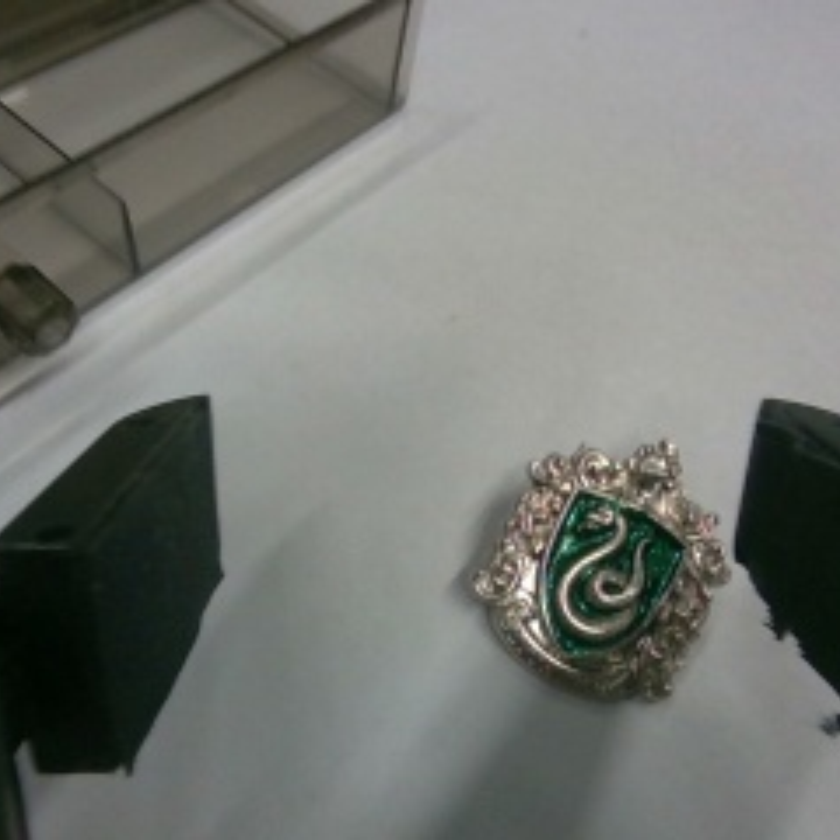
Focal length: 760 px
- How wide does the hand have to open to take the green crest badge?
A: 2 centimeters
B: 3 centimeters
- B
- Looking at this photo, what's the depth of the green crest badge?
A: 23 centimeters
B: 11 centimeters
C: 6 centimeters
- B
